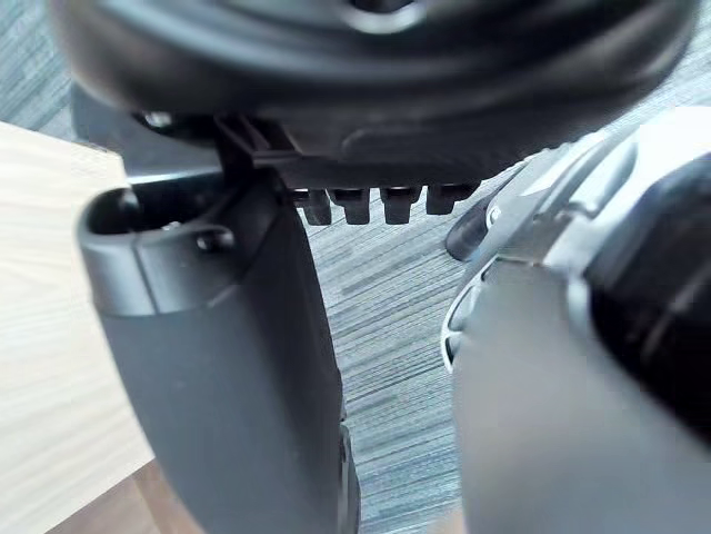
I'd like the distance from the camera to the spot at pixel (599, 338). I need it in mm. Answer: 97mm from the camera.
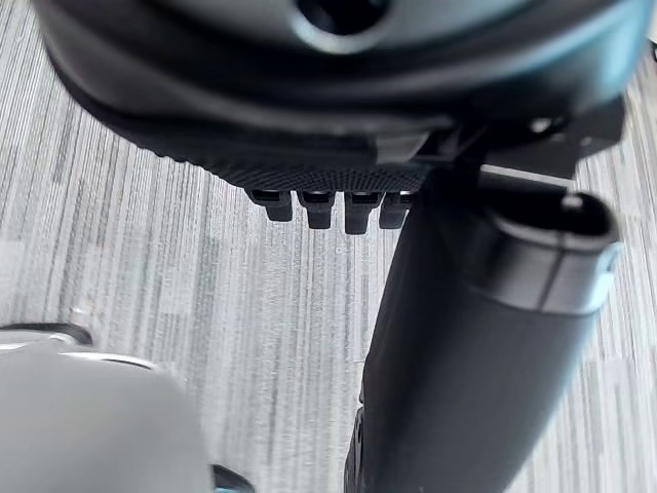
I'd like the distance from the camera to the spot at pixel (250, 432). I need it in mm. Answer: 536mm from the camera.
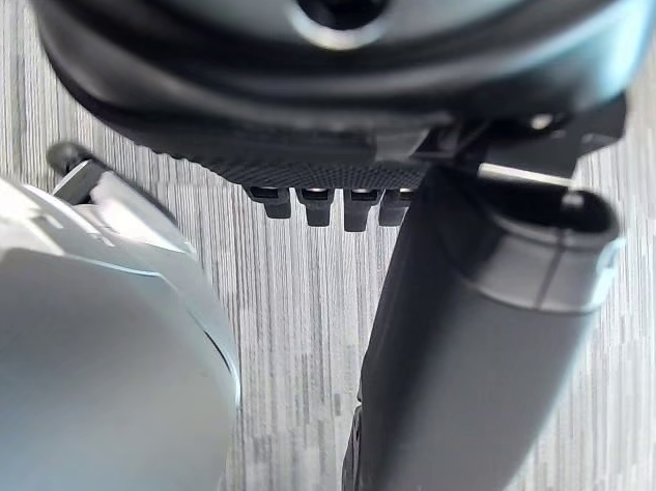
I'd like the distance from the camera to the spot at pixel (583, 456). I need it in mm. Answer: 1005mm from the camera.
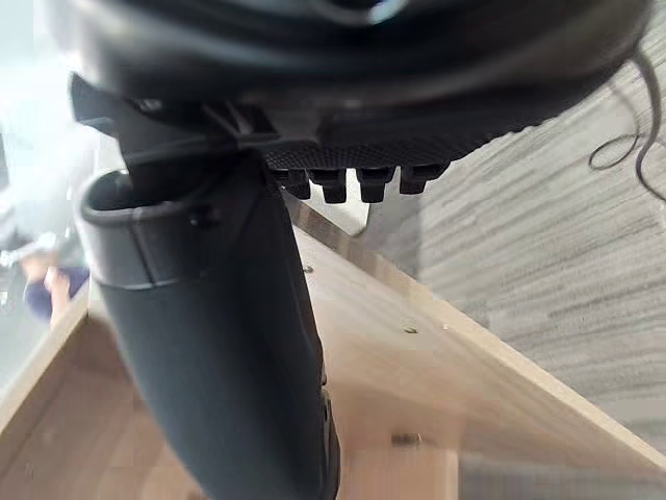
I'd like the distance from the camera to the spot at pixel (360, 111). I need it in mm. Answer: 53mm from the camera.
